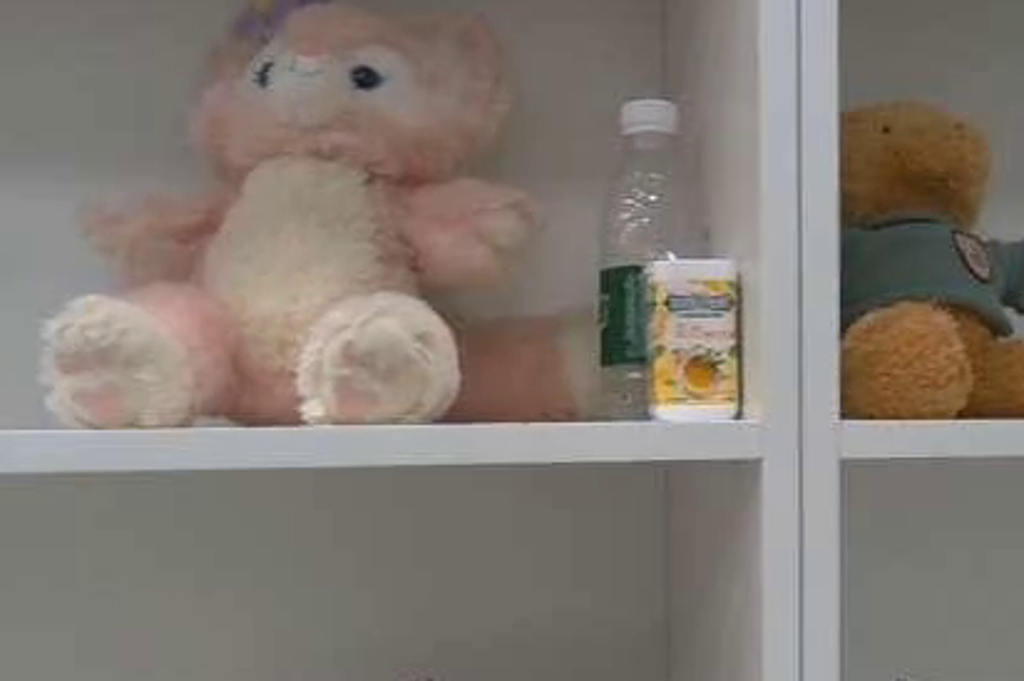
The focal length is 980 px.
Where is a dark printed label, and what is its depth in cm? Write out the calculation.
Pixel: (622, 301)
Edges: (623, 267), (623, 364)
Size in the image = 364 − 267 = 97 px
Physical size ≈ 5.3 cm
Depth = focal length × physical size ÷ size in the image = 980 × 5.3 ÷ 97 = 53.5 cm
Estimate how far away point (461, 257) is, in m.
0.535
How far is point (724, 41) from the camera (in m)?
0.507
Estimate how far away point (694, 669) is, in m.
0.617
